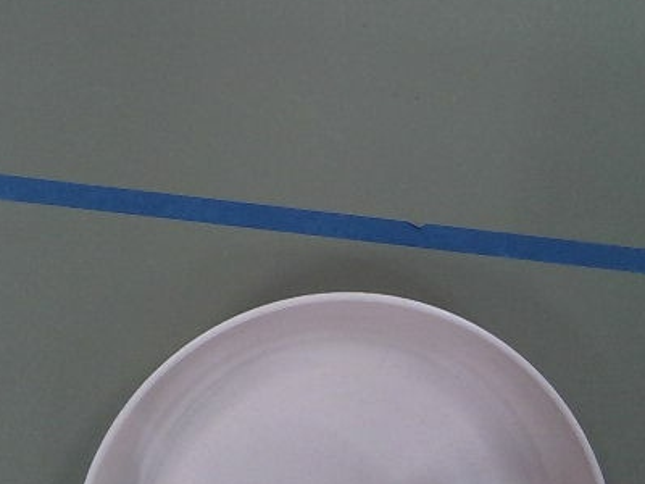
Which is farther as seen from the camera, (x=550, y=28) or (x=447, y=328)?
(x=550, y=28)

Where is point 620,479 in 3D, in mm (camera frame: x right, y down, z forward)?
(122, 98, 322)

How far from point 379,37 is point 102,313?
16.0 centimetres

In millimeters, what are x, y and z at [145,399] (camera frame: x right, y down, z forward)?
(-65, 58, 275)

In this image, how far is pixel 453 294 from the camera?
12.30 inches

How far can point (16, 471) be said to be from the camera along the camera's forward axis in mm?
298

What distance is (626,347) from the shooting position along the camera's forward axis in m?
0.320

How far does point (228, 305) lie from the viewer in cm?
30.4

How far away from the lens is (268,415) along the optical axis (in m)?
0.300

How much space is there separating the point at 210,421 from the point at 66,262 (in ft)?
0.282

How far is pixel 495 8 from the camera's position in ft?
1.017

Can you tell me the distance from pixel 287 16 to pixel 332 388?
151mm

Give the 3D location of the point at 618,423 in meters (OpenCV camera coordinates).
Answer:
(0.122, 0.075, 0.321)

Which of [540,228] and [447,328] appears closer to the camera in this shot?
[447,328]

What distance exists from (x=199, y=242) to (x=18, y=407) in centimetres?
9.8

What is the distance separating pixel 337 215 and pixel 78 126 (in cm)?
11.1

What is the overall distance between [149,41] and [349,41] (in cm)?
8.2

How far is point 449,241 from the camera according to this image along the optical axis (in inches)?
12.24

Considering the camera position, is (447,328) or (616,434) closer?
(447,328)

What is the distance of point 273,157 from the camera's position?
0.997 feet

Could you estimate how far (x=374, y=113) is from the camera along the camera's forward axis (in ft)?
1.008
